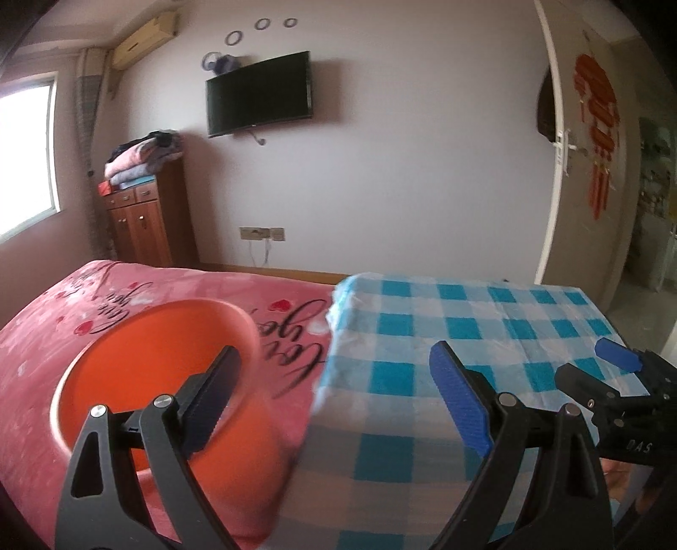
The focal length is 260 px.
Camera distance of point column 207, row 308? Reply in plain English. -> Approximately 245 mm.
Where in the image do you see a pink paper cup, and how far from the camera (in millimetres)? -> The camera can't see the pink paper cup from here.
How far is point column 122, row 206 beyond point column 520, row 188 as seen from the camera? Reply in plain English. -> 396 mm farther.
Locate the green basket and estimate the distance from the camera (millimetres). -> I can't see the green basket here.
